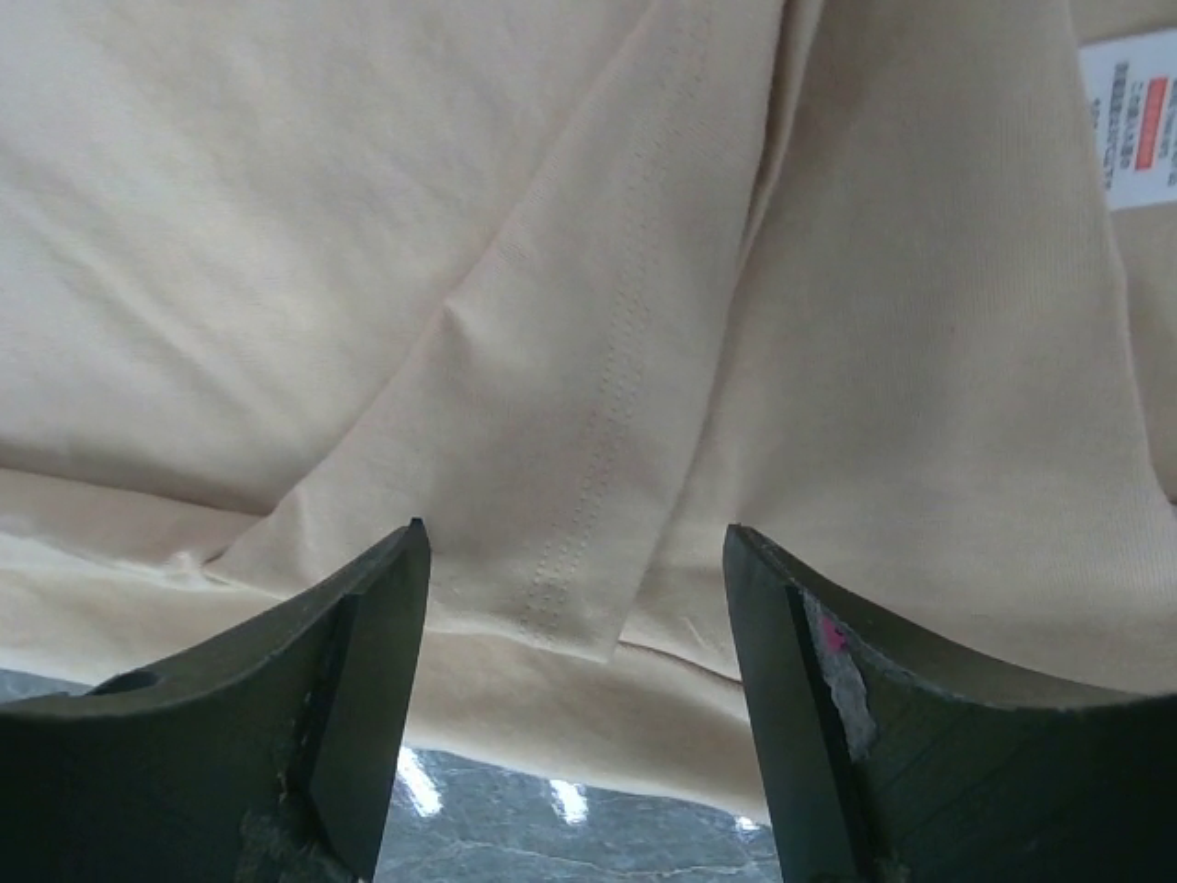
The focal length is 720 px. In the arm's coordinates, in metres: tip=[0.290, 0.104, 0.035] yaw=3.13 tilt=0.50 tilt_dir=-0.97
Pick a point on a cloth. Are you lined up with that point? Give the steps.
Cloth: pixel (585, 286)
Going straight down, the gripper lands at: (585, 526)
Error right in the image ≈ -0.002 m
Error up in the image ≈ 0.051 m
Image right, in the arm's axes = (cos(yaw), sin(yaw)) = (cos(3.13), sin(3.13)) = (-1.000, 0.012)
Image up, in the arm's axes = (-sin(yaw), cos(yaw)) = (-0.012, -1.000)
Move = error right × image right + error up × image up = -0.002 × (-1.000, 0.012) + 0.051 × (-0.012, -1.000) = (0.001, -0.051) m
Target = tip + move = (0.290, 0.104) + (0.001, -0.051) = (0.291, 0.053) m
Length of the move = √(0.001² + (-0.051)²) = 0.051 m
Lined up (within 0.02 m)? 0.051 ≥ 0.02, so no
